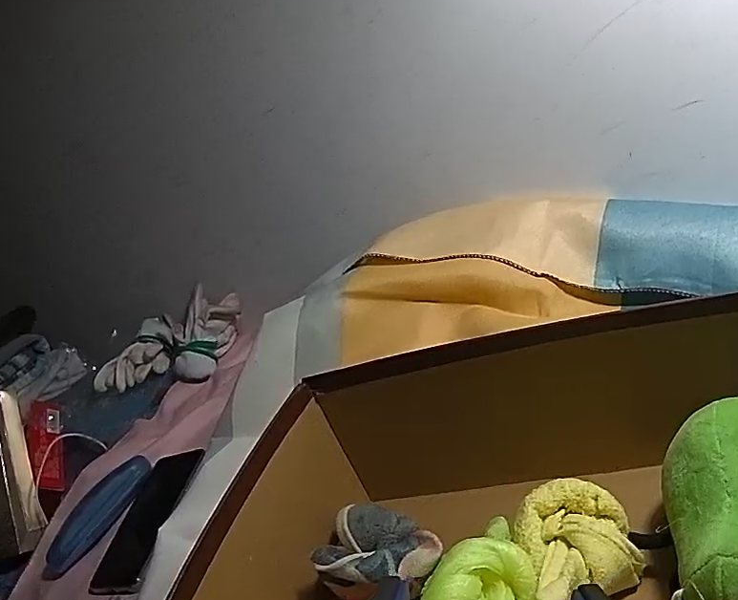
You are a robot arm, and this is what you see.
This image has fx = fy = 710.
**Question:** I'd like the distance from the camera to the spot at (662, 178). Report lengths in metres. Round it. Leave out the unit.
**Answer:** 0.57

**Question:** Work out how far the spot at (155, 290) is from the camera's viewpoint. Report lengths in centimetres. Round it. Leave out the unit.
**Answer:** 97

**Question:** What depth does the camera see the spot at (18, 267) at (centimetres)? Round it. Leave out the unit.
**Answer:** 112

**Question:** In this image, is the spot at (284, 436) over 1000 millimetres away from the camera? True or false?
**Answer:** false

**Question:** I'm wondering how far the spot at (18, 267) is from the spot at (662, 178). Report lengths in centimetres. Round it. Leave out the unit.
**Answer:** 101

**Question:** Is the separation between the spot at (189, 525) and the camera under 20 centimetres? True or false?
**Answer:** false

